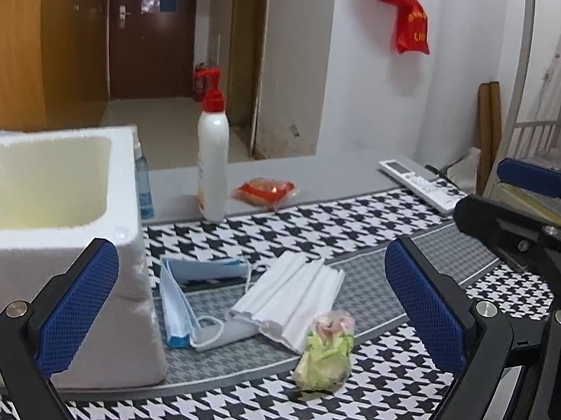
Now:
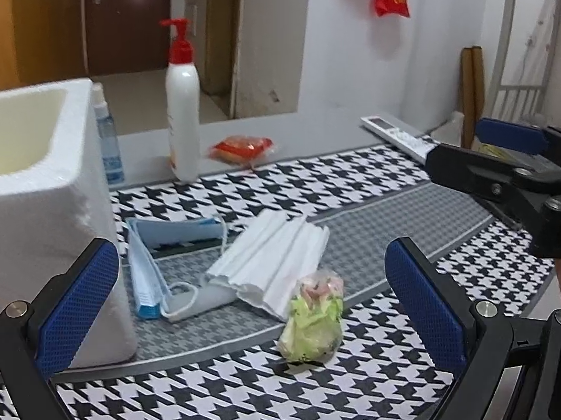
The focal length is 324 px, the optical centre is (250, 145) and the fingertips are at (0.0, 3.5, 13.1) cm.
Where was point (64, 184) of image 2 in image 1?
[126, 241]
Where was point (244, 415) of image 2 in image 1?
out of view
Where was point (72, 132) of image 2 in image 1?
[125, 190]
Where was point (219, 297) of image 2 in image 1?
[242, 331]
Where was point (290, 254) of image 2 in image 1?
[308, 293]
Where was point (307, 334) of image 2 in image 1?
[319, 366]
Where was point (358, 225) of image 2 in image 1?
[371, 268]
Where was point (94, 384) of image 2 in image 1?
[124, 403]
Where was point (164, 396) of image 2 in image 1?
[189, 415]
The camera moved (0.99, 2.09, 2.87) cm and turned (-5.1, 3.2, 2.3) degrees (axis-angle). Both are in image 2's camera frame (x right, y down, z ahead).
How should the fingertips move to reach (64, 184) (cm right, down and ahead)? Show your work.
Match in image 1: (126, 241)
Lens distortion: too large to triangulate
Estimated depth: about 11.7 cm
Right of the camera: about -7.7 cm
Down from the camera: about 1.6 cm
Offset = (right, down, depth) - fingertips = (-7.7, 1.6, 11.7) - (0.0, 3.5, 13.1) = (-7.7, -1.9, -1.4) cm
Between the fingers? no
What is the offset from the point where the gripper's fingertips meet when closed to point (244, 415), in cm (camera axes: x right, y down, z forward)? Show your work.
Match in image 1: out of view, so can't triangulate
Estimated depth: about 16.0 cm
Right of the camera: about -0.4 cm
Down from the camera: about 18.0 cm
Offset = (right, down, depth) - fingertips = (-0.4, 18.0, 16.0) - (0.0, 3.5, 13.1) = (-0.4, 14.5, 2.9) cm
Between the fingers? no
